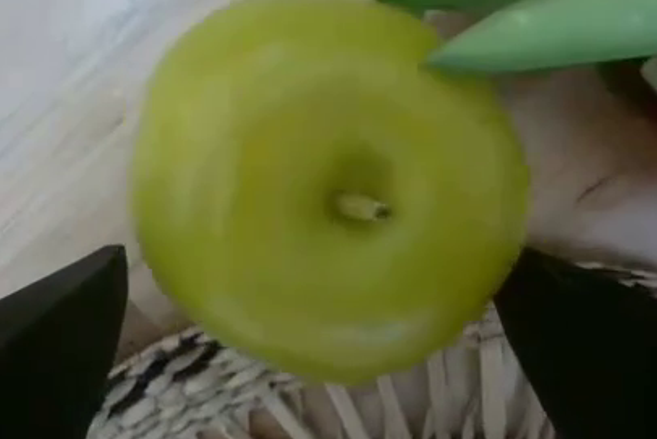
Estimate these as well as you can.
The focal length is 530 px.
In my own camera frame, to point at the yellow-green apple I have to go up.
